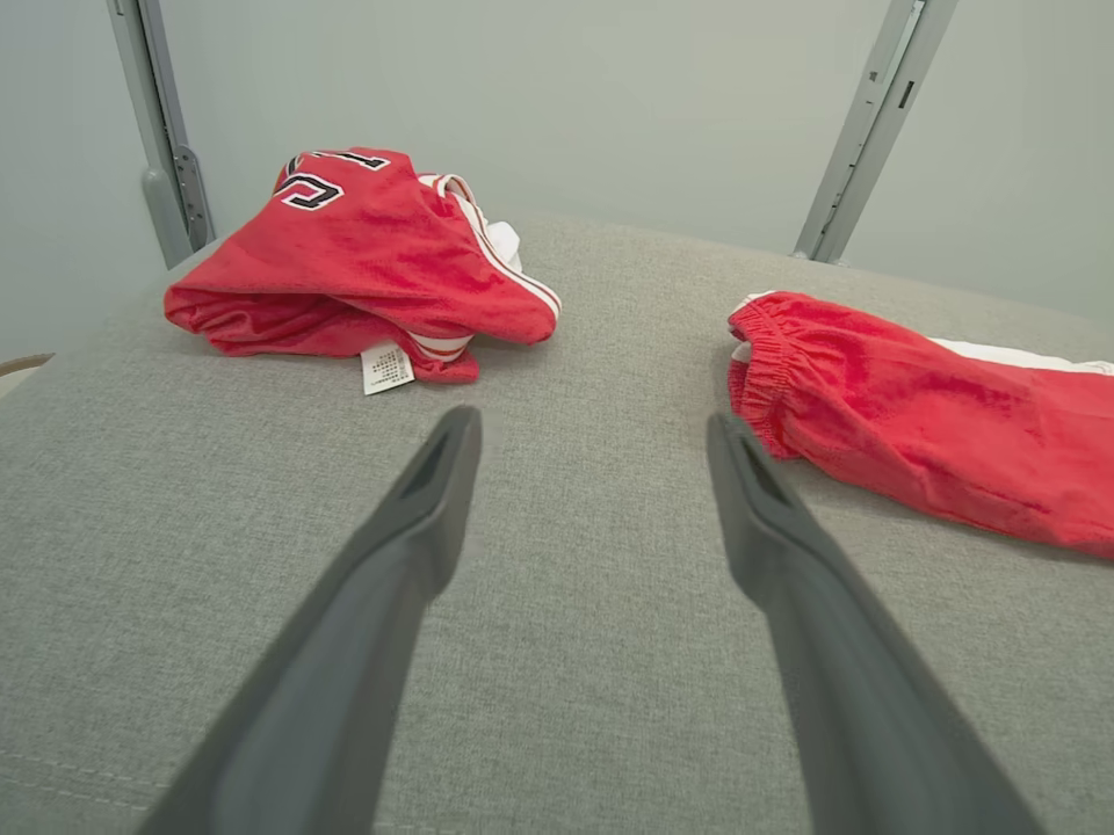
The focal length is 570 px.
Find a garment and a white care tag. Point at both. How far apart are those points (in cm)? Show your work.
Garment: at (362, 264), depth ≈ 27.6 cm
White care tag: at (383, 357), depth ≈ 29.9 cm
Gap across the image ≈ 4.4 cm
Depth gap = 29.9 - 27.6 = 2.3 cm
Distance = sqrt(gap across the image^2 + depth gap^2) = sqrt(4.4^2 + 2.3^2) = 5.0 cm
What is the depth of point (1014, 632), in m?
0.24
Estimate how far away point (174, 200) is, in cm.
78.5
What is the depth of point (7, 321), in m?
0.57
